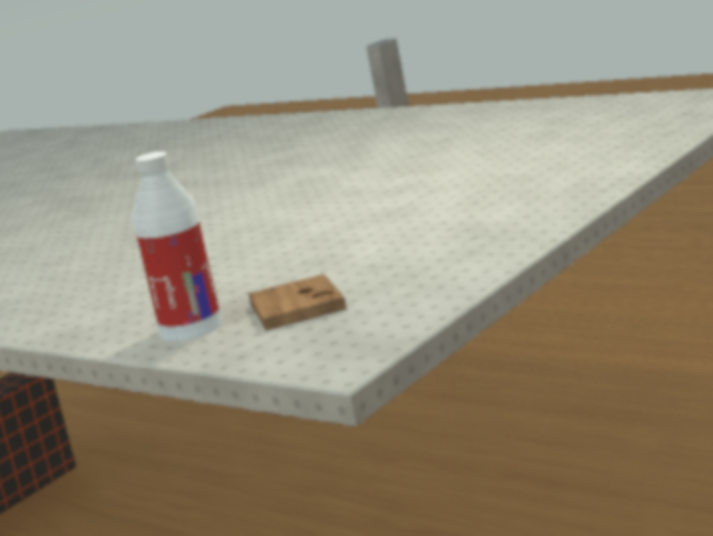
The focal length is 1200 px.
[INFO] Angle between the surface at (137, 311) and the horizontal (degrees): 0°
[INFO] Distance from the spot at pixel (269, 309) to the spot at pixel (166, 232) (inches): 4.9 inches
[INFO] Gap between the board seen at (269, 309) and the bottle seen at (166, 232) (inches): 1.3 inches
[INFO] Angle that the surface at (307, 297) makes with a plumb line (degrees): 87°
